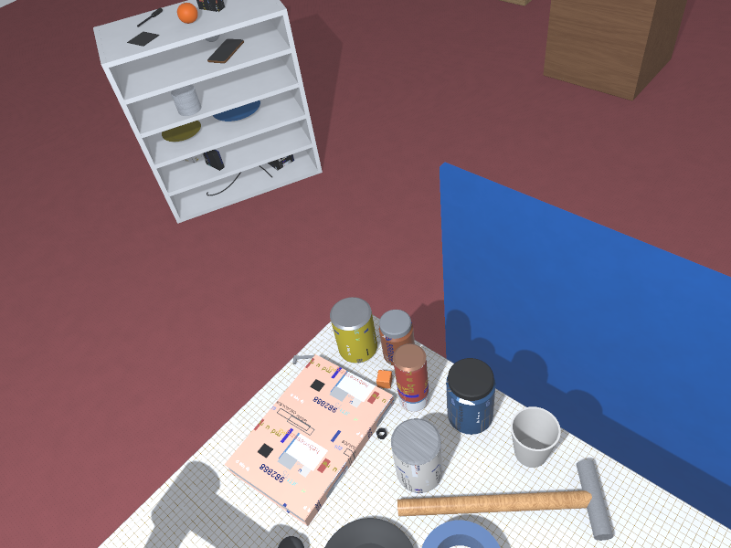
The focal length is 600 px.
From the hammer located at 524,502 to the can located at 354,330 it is 15 inches.
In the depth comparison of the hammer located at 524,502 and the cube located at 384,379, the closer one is the hammer.
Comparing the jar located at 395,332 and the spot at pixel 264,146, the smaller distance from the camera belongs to the jar located at 395,332.
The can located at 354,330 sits 41 inches from the camera.
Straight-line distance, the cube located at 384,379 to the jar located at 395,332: 4 inches.
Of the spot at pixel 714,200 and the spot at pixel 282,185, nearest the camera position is the spot at pixel 714,200.
